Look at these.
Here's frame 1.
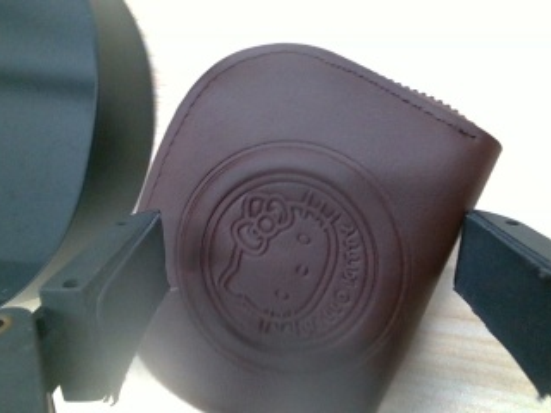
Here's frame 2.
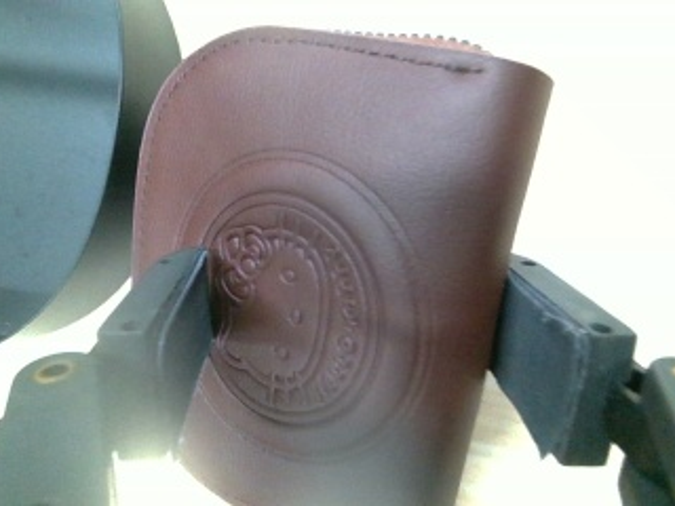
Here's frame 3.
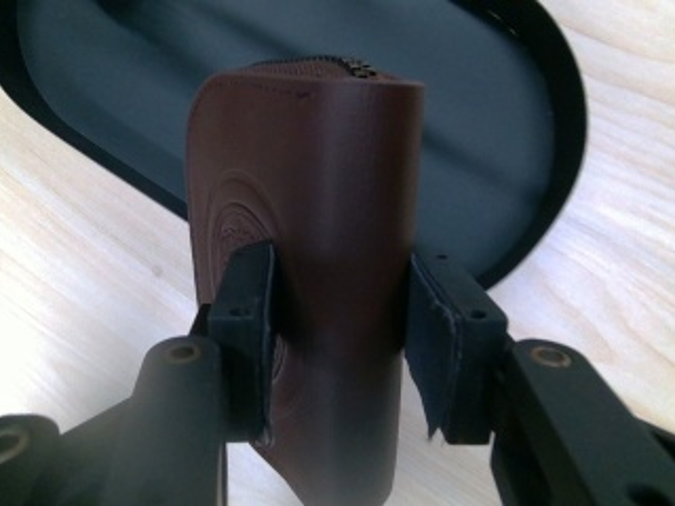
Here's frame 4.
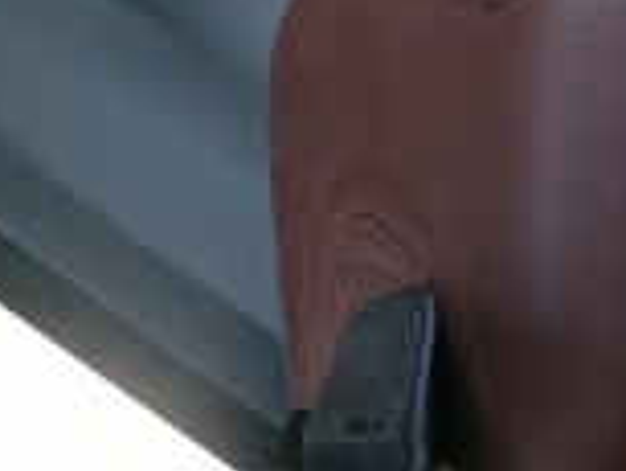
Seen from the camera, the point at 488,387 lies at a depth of 0.093 meters.
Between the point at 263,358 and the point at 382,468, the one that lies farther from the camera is the point at 263,358.
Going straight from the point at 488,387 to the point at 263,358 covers 0.115 meters.
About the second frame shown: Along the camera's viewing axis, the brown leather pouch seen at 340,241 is 0.078 meters out.
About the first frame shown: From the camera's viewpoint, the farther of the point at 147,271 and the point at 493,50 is the point at 493,50.
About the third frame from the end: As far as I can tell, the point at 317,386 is 0.084 meters from the camera.
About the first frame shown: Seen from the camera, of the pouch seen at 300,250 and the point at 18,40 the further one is the point at 18,40.
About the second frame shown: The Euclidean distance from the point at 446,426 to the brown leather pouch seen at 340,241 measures 0.037 meters.
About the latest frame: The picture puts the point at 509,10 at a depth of 0.084 meters.
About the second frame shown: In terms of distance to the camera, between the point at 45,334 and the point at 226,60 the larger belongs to the point at 45,334.
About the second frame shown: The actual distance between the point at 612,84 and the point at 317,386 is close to 0.101 meters.
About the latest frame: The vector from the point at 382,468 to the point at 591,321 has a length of 0.027 meters.
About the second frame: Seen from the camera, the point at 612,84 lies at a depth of 0.116 meters.
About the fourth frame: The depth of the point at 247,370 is 0.205 meters.
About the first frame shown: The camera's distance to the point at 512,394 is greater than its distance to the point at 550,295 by 0.051 meters.
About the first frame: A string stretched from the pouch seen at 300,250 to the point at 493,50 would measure 0.084 meters.
